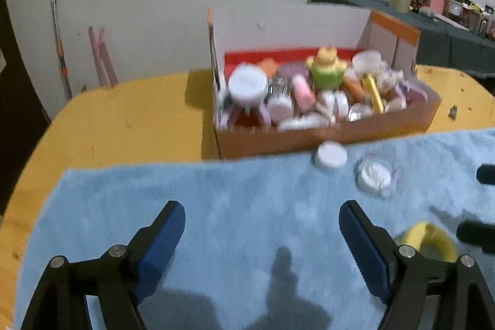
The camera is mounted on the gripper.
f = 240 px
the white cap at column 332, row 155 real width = 1.2 inches.
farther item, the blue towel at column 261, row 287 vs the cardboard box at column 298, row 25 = The cardboard box.
